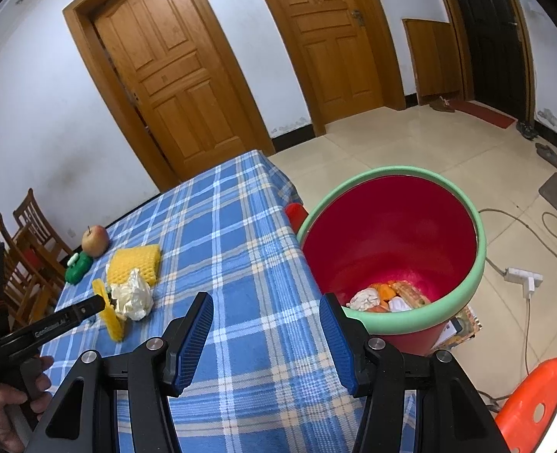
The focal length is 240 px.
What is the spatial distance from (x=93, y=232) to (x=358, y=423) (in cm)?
54.4

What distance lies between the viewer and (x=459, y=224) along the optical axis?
24.2 cm

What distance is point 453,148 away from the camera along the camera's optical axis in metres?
1.172

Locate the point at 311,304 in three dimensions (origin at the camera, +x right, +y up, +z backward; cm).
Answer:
(2.8, -6.6, -19.2)

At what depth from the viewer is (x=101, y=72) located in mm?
1070

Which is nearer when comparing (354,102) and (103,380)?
(103,380)

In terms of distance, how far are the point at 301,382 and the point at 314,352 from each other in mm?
25

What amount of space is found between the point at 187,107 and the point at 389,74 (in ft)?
5.877

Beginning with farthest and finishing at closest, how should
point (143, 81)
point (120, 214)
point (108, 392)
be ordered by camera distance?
point (120, 214) > point (143, 81) > point (108, 392)

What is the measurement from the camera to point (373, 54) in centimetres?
163.9

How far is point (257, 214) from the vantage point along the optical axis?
0.315 m

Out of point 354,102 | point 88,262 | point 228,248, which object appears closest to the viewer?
point 228,248

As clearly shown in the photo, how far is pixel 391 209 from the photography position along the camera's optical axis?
0.350 metres

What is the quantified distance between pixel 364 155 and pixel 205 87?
130.3 cm

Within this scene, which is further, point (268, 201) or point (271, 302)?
point (268, 201)

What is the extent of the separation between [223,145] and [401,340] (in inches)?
78.45

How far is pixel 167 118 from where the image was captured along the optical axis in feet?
5.521

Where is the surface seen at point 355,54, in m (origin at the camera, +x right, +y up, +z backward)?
(0.704, 1.537, -1.633)

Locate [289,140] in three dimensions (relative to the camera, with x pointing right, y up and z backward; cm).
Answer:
(9.2, 68.3, -179.7)

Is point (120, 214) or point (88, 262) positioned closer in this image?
point (88, 262)

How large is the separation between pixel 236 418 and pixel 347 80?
2295 millimetres

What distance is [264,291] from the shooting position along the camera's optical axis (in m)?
0.219

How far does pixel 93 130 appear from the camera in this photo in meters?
1.289
